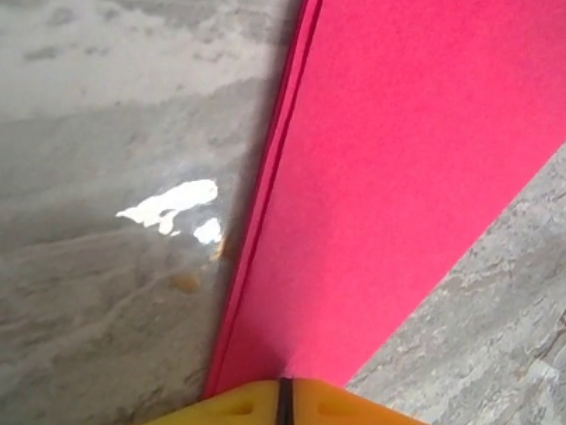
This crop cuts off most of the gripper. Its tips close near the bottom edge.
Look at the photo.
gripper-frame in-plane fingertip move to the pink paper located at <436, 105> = 2.7 cm to the right, 4.6 cm up
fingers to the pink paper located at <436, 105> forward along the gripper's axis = 2.6 cm
